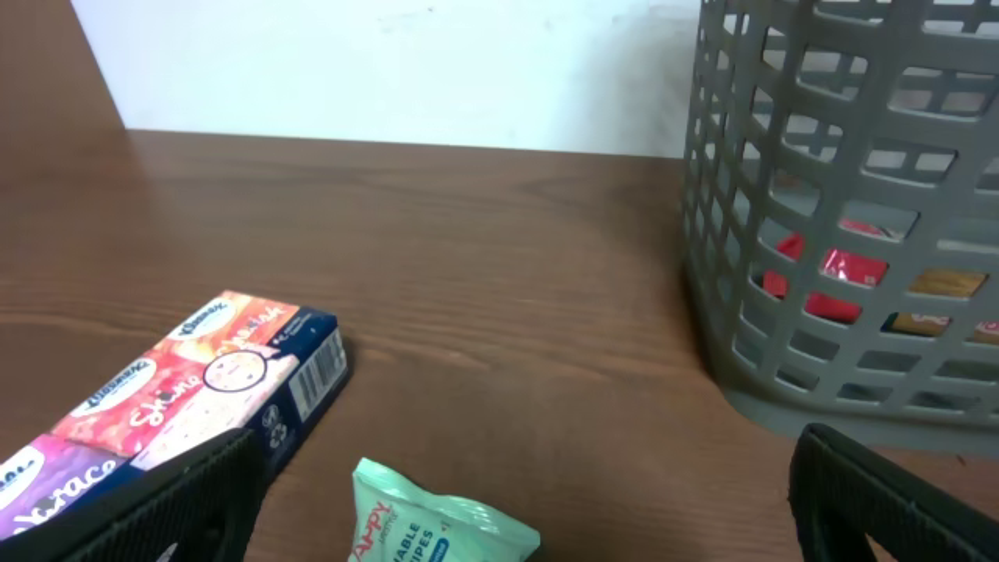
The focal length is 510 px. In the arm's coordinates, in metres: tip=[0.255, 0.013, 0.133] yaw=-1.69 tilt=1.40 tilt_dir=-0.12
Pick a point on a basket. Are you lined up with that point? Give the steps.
Basket: at (845, 234)
Spot straight below the gripper: below the picture
Error right in the picture ~ 0.128 m
Error up in the picture ~ 0.105 m
Picture right, in the arm's axes = (cos(yaw), sin(yaw)) = (cos(-1.69), sin(-1.69)) = (-0.119, -0.993)
Picture up, in the arm's axes = (-sin(yaw), cos(yaw)) = (0.993, -0.119)
Move = error right * picture right + error up * picture up = 0.128 * (-0.119, -0.993) + 0.105 * (0.993, -0.119) = (0.089, -0.140) m
Target = tip + move = (0.255, 0.013) + (0.089, -0.140) = (0.344, -0.127) m
Distance to move = sqrt(0.089**2 + (-0.140)**2) = 0.166 m
Lined up (within 0.02 m)? 0.166 >= 0.02, so no
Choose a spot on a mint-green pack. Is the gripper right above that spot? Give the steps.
Mint-green pack: at (442, 528)
Spot straight below the gripper: below the picture
Error right in the picture ~ -0.021 m
Error up in the picture ~ 0.049 m
Picture right, in the arm's axes = (cos(yaw), sin(yaw)) = (cos(-1.69), sin(-1.69)) = (-0.119, -0.993)
Picture up, in the arm's axes = (-sin(yaw), cos(yaw)) = (0.993, -0.119)
Move = error right * picture right + error up * picture up = -0.021 * (-0.119, -0.993) + 0.049 * (0.993, -0.119) = (0.051, 0.015) m
Target = tip + move = (0.255, 0.013) + (0.051, 0.015) = (0.306, 0.028) m
Distance to move = sqrt(0.051**2 + 0.015**2) = 0.053 m
Lined up (within 0.02 m)? 0.053 >= 0.02, so no
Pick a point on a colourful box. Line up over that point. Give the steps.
Colourful box: at (186, 383)
Spot straight below the gripper: below the picture
Error right in the picture ~ -0.142 m
Error up in the picture ~ 0.101 m
Picture right, in the arm's axes = (cos(yaw), sin(yaw)) = (cos(-1.69), sin(-1.69)) = (-0.119, -0.993)
Picture up, in the arm's axes = (-sin(yaw), cos(yaw)) = (0.993, -0.119)
Move = error right * picture right + error up * picture up = -0.142 * (-0.119, -0.993) + 0.101 * (0.993, -0.119) = (0.117, 0.129) m
Target = tip + move = (0.255, 0.013) + (0.117, 0.129) = (0.372, 0.142) m
Distance to move = sqrt(0.117**2 + 0.129**2) = 0.174 m
Already lined up (within 0.02 m)? 0.174 >= 0.02, so no
